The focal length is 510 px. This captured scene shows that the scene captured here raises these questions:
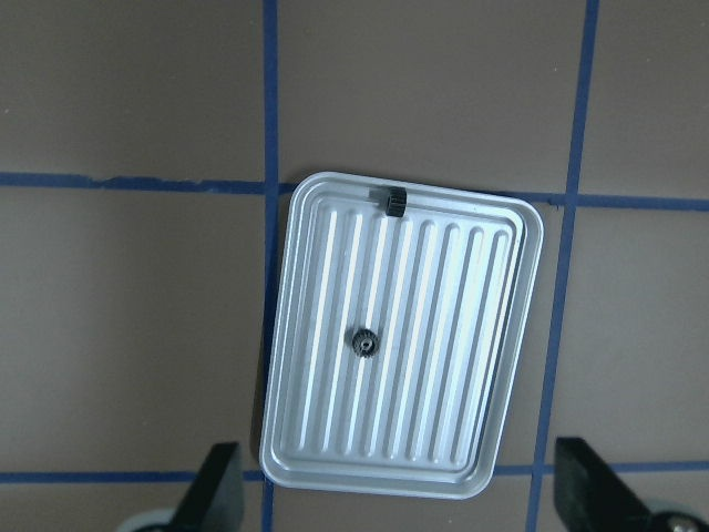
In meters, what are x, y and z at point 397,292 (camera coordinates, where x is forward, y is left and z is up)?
(0.417, -0.034, -0.020)

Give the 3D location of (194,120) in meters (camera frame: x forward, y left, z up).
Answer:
(0.378, 0.119, 0.108)

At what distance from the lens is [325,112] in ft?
1.27

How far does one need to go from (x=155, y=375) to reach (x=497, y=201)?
0.31 metres

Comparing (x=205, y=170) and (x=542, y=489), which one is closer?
(x=205, y=170)

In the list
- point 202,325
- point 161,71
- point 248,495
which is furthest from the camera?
point 248,495

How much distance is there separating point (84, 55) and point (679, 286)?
1.661 ft

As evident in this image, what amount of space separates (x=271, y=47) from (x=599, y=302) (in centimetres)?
33.6

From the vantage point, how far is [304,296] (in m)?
0.41

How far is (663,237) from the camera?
43.2 centimetres

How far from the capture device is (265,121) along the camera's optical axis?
383 mm

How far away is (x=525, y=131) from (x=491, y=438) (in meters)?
0.26

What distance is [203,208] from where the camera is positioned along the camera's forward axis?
15.41 inches

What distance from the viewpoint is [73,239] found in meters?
0.39

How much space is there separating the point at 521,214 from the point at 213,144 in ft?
0.81

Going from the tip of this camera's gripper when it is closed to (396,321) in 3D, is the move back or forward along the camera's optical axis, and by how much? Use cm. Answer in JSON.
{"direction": "forward", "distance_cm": 26.2}

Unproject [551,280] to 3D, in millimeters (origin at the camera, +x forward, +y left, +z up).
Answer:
(431, -164, -11)

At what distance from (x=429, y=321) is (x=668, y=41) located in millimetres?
289

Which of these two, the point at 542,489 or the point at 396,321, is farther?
the point at 542,489

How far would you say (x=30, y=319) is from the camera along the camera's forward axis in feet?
1.29

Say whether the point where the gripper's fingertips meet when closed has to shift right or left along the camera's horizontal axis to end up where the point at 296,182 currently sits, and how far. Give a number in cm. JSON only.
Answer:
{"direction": "left", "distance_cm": 5.8}

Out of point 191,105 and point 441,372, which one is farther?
point 441,372

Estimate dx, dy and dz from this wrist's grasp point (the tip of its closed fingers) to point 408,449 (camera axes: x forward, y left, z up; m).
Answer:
(0.288, -0.034, -0.101)

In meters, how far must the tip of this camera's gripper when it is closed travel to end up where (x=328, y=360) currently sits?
0.27

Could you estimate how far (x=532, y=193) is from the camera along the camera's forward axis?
414mm

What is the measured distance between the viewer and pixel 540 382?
0.45 meters

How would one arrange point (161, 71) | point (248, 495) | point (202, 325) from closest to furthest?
1. point (161, 71)
2. point (202, 325)
3. point (248, 495)
